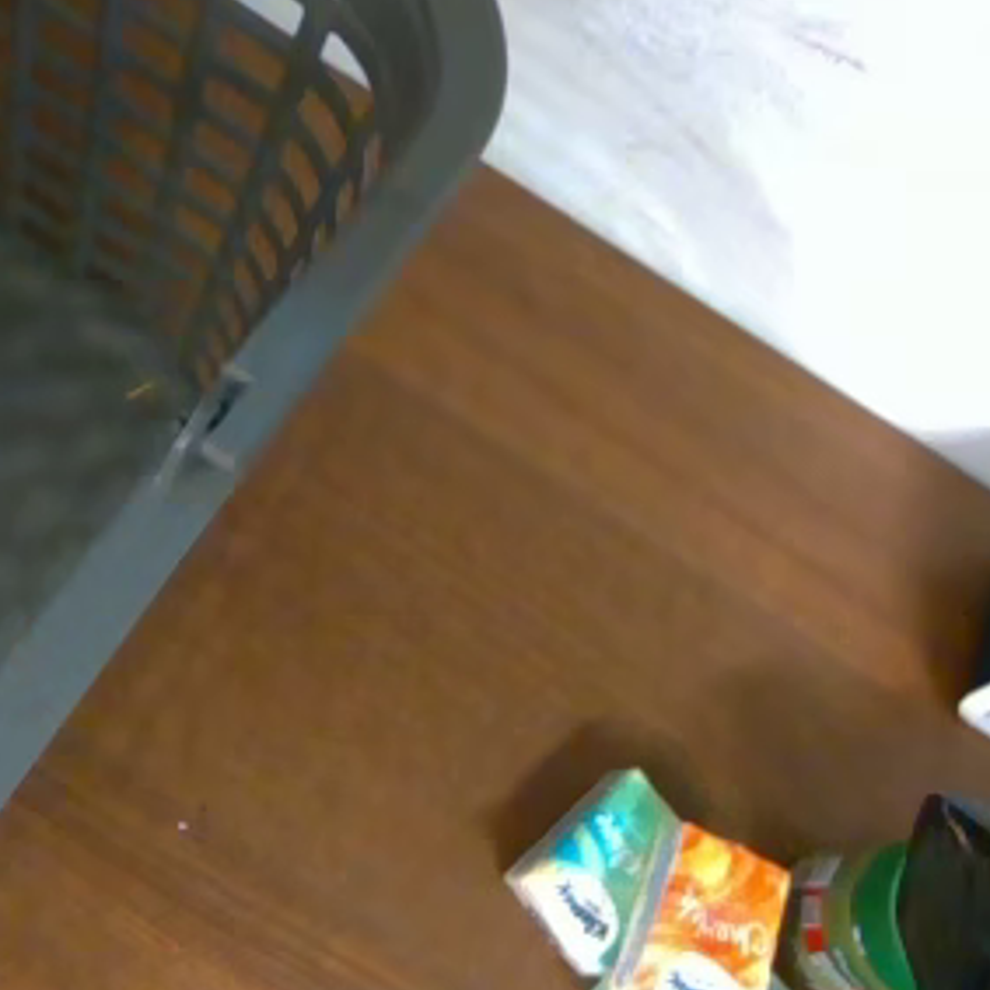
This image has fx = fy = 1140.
Question: What size is the green snack packet at 582,869 along its longest edge?
Answer: 73 millimeters

Question: How much is the width of the green snack packet at 582,869?
Answer: 44 millimeters

Question: What's the camera depth reading for the green snack packet at 582,869?
Answer: 476 millimeters

